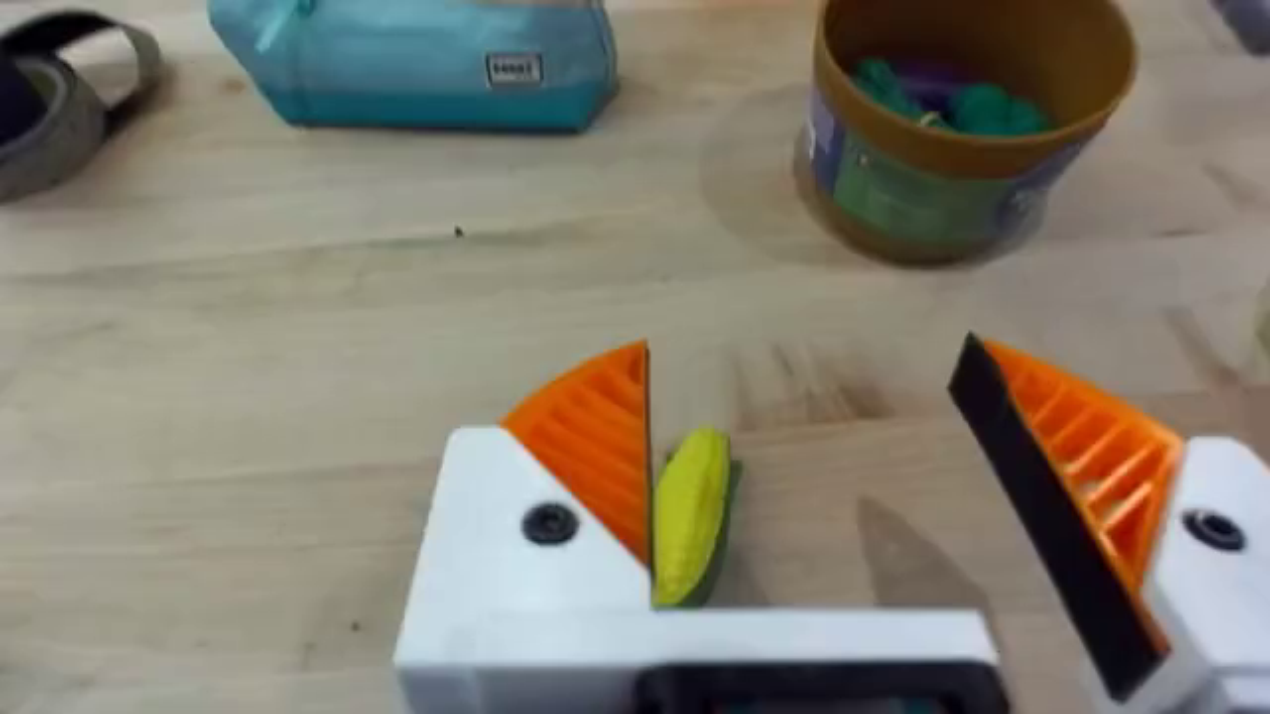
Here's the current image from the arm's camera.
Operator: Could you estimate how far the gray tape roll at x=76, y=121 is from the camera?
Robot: Approx. 0.307 m.
